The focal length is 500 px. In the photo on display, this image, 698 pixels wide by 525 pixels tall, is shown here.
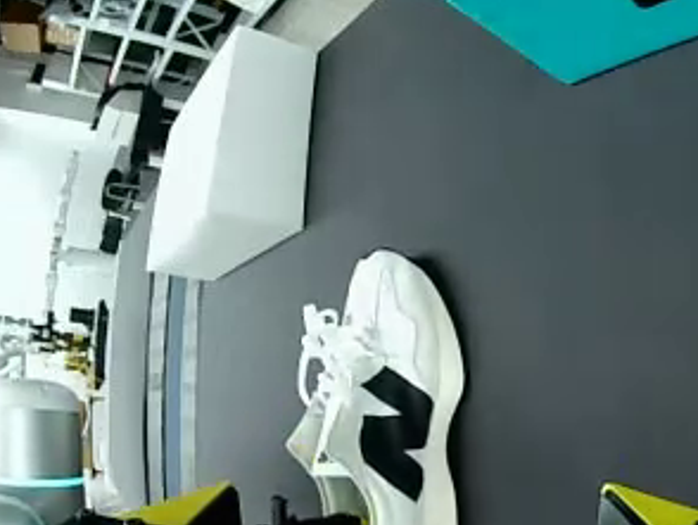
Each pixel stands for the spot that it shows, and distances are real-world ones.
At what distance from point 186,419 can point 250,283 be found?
45.7 cm

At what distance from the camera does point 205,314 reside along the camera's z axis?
100.3cm

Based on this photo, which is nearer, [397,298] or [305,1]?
[397,298]

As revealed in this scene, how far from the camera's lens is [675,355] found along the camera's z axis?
0.823 feet

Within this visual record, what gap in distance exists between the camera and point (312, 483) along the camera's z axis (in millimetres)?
571

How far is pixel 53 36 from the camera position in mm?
3731

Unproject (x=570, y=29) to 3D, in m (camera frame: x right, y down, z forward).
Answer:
(0.142, -0.161, 0.286)

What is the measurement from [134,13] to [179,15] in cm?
39.0

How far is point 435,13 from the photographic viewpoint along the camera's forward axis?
0.519 m

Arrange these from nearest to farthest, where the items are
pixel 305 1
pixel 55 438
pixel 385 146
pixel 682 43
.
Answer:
pixel 682 43 < pixel 55 438 < pixel 385 146 < pixel 305 1

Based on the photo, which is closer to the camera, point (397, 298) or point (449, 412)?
point (449, 412)

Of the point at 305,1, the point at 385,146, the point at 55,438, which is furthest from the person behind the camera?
the point at 305,1

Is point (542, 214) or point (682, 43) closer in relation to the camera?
point (682, 43)

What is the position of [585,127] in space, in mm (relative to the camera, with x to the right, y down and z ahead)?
(172, -105, 334)

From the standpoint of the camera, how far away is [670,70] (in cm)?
27.7

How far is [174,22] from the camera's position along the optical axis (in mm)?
3643

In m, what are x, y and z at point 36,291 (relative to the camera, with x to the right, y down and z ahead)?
(-2.796, 0.176, 3.813)

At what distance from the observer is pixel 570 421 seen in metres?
0.305

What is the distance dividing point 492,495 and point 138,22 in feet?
15.163

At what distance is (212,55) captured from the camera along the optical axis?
4.030 meters

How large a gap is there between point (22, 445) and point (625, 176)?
0.500m

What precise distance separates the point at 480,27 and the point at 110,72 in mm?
5212

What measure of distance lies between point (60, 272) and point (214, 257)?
12.001 feet
